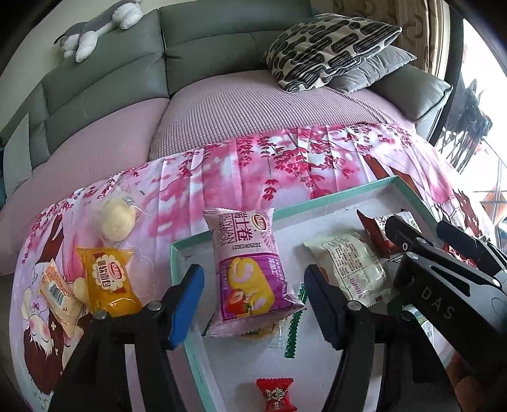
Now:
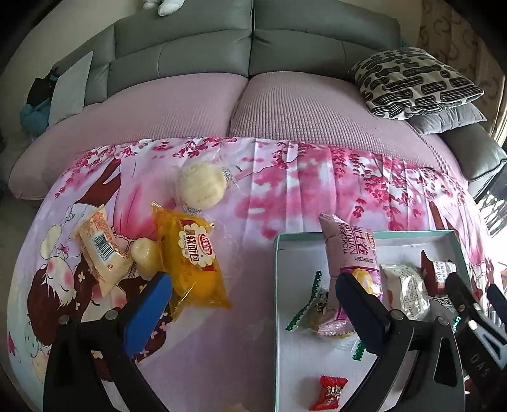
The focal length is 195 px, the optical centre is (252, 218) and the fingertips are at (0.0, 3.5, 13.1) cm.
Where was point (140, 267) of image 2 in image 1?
[83, 303]
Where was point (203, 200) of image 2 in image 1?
[116, 231]
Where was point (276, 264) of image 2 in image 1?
[172, 273]
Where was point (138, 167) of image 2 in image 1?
[74, 217]
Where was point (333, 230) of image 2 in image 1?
[216, 223]
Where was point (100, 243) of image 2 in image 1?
[53, 292]
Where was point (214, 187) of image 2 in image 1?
[121, 216]
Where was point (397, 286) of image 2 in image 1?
[329, 260]
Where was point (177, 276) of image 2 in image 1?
[96, 303]
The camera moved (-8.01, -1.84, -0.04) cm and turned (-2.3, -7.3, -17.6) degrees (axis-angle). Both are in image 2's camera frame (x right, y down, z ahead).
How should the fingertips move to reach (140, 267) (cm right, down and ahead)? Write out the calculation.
In image 1: (83, 303)
Lens distortion: too large to triangulate
Depth by eye ≈ 17.3 cm
Right of the camera ≈ -11.5 cm
Down from the camera ≈ 5.1 cm
Offset = (right, down, depth) − fingertips = (-11.5, 5.1, 17.3) − (0.0, 3.5, 13.1) = (-11.5, 1.6, 4.2) cm
Between the fingers? no
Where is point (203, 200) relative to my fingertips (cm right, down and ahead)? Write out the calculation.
In image 1: (116, 231)
Lens distortion: too large to triangulate
Depth by eye ≈ 21.5 cm
Right of the camera = (x − centre x) × depth / focal length = (203 − 252) × 21.5 / 195 = -5.4 cm
Down from the camera = (y − centre y) × depth / focal length = (200 − 218) × 21.5 / 195 = -2.0 cm
Offset = (right, down, depth) − fingertips = (-5.4, -2.0, 21.5) − (0.0, 3.5, 13.1) = (-5.4, -5.5, 8.4) cm
Between the fingers? no
